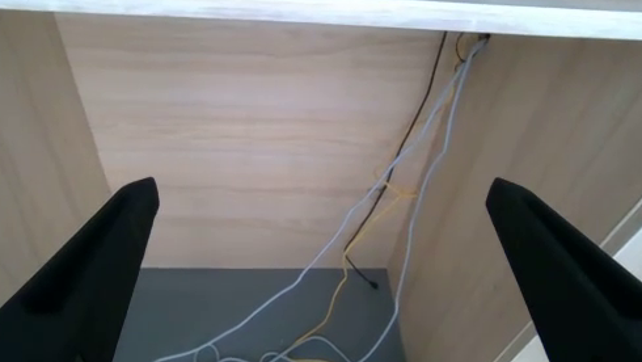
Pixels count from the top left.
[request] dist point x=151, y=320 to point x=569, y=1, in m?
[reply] Approx. 1.119 m.
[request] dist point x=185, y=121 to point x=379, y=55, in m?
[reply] Approx. 0.411 m.
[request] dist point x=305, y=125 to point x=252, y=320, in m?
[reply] Approx. 0.544 m.
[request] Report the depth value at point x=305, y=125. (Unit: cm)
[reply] Approx. 94.6 cm.
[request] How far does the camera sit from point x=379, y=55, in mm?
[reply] Approx. 858 mm.
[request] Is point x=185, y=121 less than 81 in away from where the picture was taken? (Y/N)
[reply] Y.
